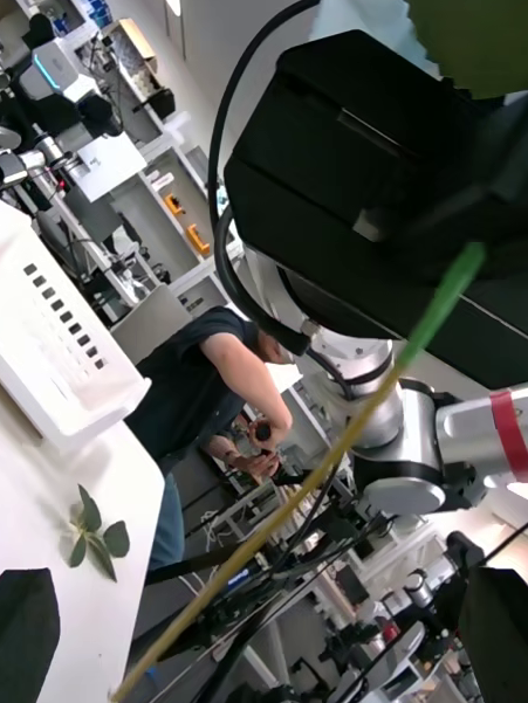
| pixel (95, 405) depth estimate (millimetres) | 776 |
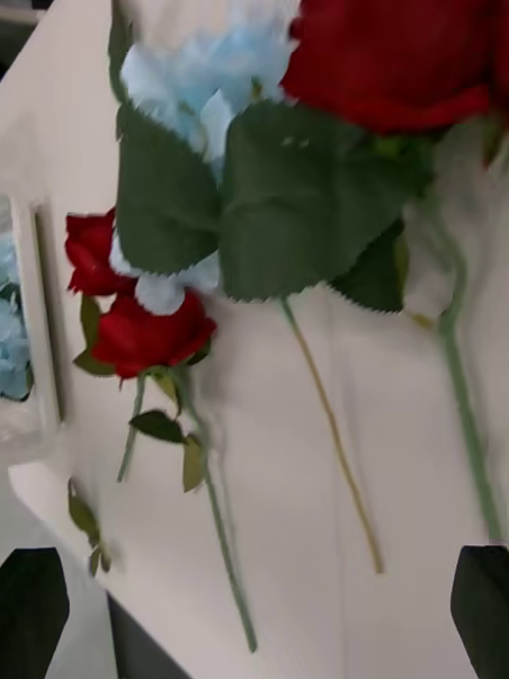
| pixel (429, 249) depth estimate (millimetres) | 212 |
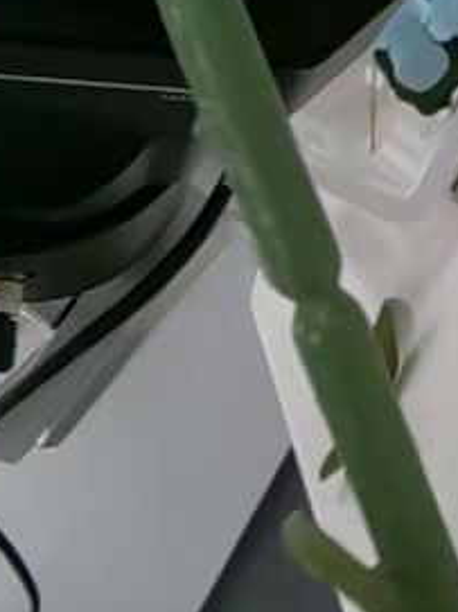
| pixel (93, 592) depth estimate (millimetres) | 2856 |
